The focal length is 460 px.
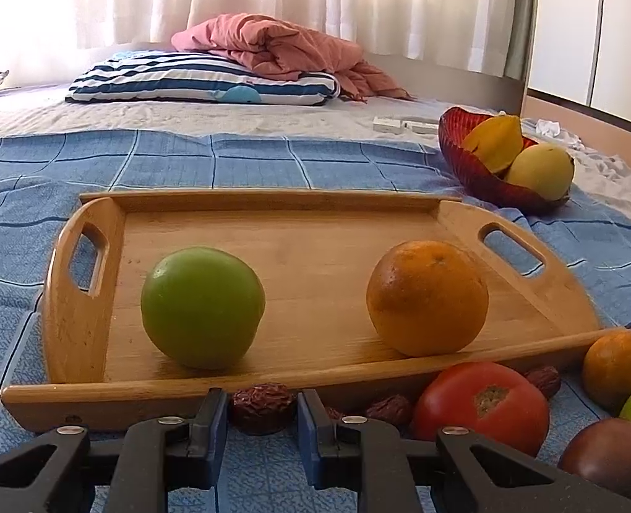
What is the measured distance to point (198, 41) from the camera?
120.4cm

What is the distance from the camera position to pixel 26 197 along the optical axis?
1.278 ft

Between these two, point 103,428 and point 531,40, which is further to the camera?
point 531,40

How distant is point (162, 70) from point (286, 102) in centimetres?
33.0

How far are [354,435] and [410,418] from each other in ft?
0.37

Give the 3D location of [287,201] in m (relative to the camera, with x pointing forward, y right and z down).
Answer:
(0.424, -0.025, -0.051)

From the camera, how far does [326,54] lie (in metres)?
1.26

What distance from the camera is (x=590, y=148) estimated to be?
1260 mm

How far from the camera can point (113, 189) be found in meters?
0.45

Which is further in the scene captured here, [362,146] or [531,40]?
[531,40]

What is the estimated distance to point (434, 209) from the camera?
47.3 centimetres

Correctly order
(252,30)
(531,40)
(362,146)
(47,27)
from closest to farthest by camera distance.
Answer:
(362,146)
(252,30)
(47,27)
(531,40)

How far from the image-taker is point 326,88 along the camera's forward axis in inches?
44.77

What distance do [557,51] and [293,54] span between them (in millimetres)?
1047

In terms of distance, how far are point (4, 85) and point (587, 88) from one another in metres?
2.08

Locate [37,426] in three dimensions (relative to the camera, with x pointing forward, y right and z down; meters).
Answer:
(0.165, -0.120, 0.074)

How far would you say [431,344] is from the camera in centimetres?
23.1

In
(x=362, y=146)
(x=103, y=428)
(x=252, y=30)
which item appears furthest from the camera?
(x=252, y=30)

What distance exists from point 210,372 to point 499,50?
1989 millimetres

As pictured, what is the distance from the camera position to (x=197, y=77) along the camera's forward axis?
42.02 inches

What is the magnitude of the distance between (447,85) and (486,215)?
1581mm

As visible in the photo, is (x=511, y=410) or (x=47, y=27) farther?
(x=47, y=27)

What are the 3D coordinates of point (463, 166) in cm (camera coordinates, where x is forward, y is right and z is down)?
(58.2, 19.7, -12.0)
